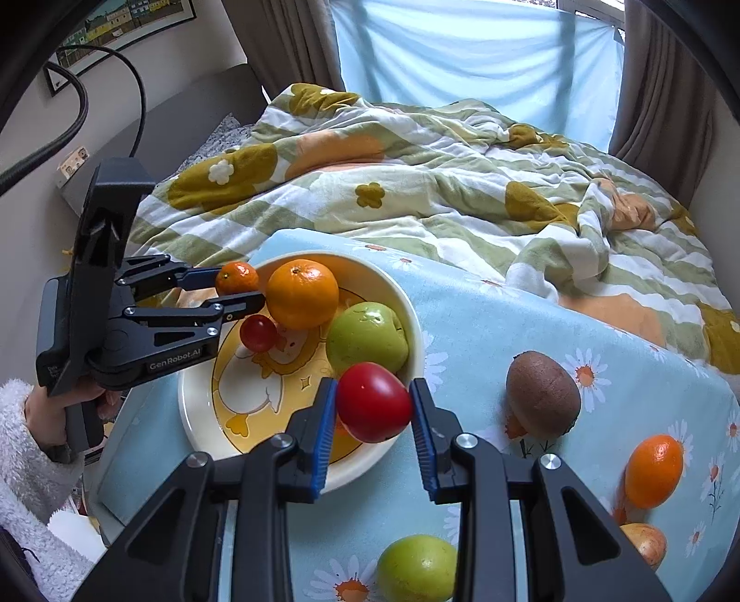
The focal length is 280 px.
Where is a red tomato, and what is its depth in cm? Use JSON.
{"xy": [373, 402], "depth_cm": 10.1}
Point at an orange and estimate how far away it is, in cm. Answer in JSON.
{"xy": [301, 293], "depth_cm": 19.9}
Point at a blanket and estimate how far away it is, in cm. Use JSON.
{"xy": [466, 186], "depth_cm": 54.8}
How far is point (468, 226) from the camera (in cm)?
53.3
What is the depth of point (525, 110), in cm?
87.4
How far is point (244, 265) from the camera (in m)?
0.21
